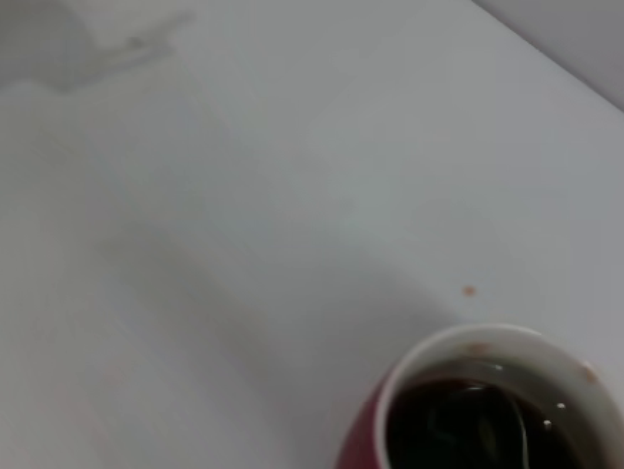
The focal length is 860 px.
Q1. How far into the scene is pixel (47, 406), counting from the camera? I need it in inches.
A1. 13.0in.

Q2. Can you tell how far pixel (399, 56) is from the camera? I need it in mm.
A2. 452mm.

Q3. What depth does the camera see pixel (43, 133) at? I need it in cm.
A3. 40.4cm.

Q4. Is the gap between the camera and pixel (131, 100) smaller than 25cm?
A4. No.

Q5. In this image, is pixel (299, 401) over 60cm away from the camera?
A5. No.

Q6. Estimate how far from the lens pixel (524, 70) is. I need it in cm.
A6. 45.4cm.

